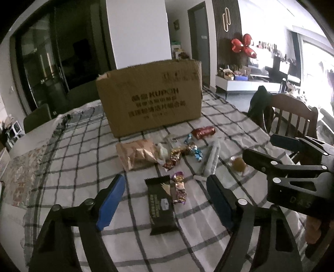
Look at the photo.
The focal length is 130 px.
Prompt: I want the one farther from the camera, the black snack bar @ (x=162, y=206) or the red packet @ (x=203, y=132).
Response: The red packet.

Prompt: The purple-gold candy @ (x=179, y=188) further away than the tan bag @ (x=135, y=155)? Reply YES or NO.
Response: NO.

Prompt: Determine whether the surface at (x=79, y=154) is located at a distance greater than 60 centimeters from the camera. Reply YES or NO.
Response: NO.

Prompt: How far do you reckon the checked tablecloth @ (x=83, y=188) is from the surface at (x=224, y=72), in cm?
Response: Around 241.2 centimeters.

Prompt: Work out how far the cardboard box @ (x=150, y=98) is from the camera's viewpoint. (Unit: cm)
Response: Around 26.1 centimeters.

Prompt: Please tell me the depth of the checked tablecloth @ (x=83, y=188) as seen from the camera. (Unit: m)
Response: Around 0.202 meters.

